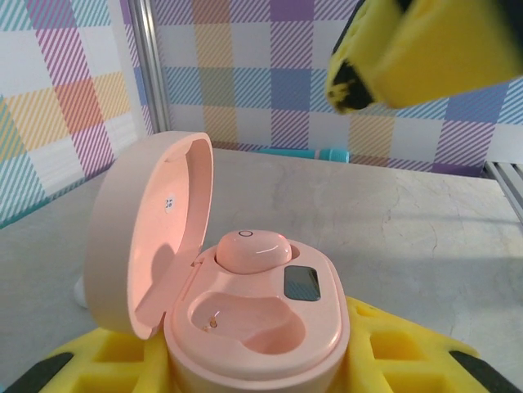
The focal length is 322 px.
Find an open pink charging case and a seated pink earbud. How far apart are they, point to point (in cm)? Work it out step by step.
Open pink charging case: at (245, 328), depth ~ 6.7 cm
Seated pink earbud: at (252, 250), depth ~ 8.6 cm
Offset in the image plane ~ 1.3 cm
Depth offset = 8.6 - 6.7 = 1.9 cm
Distance = sqrt(offset in the image plane**2 + depth offset**2) = sqrt(1.3**2 + 1.9**2) = 2.3 cm
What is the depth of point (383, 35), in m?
0.154
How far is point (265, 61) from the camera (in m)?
0.685
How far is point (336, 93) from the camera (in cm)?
15.6
